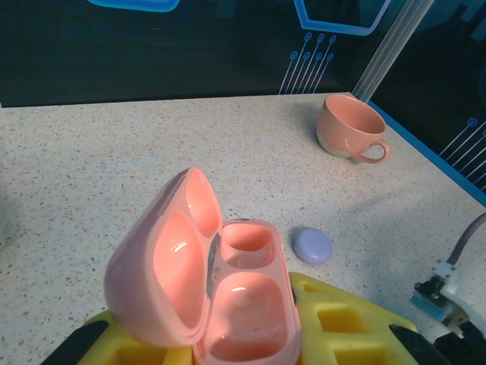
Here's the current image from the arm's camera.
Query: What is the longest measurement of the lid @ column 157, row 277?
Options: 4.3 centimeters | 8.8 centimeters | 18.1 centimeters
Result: 4.3 centimeters
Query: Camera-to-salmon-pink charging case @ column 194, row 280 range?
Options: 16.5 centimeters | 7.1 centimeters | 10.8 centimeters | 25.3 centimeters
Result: 7.1 centimeters
